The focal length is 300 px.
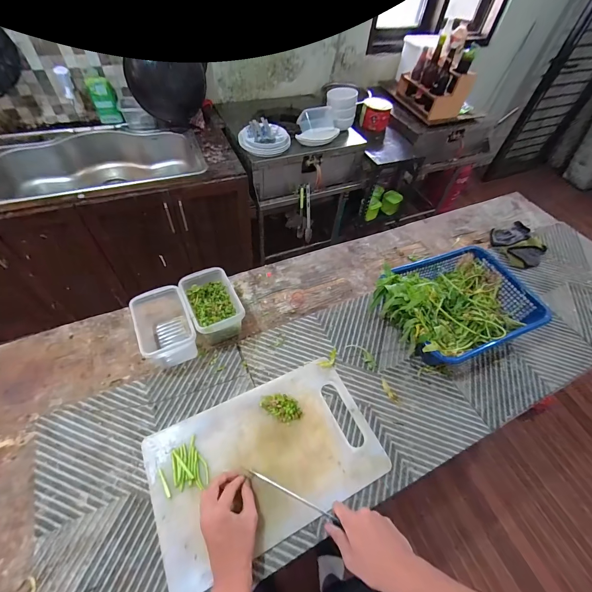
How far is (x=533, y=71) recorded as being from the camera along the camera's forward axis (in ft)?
6.402

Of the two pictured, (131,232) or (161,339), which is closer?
(161,339)

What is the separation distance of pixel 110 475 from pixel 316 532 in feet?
1.202

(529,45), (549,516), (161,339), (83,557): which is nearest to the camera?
(83,557)

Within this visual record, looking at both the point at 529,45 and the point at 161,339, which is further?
the point at 529,45

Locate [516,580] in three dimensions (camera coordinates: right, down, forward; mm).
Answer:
(895, 1158, 1234)

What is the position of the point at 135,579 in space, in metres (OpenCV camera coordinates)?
(-0.240, 0.425, 0.454)

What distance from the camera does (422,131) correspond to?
150.8 centimetres

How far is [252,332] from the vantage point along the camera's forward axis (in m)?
0.718

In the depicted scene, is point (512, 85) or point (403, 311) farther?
point (512, 85)

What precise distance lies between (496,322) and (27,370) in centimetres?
103.8

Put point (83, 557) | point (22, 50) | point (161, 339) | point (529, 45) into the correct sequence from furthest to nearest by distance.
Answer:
point (529, 45) → point (22, 50) → point (161, 339) → point (83, 557)

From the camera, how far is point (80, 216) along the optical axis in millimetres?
1139

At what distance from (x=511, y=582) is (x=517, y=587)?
0.023 m

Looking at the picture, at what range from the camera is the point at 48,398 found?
1.990 feet

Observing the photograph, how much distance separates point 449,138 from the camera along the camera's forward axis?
1653mm

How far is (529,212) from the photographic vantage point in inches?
40.90

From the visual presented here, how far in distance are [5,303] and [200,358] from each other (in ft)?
4.054

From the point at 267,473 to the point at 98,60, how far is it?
168.6 cm

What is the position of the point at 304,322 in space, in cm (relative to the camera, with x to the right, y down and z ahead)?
(2.2, 6.5, 73.5)

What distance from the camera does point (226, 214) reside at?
4.578 feet

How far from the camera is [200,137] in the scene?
1.397 meters

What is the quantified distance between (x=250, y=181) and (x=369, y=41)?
1.073m
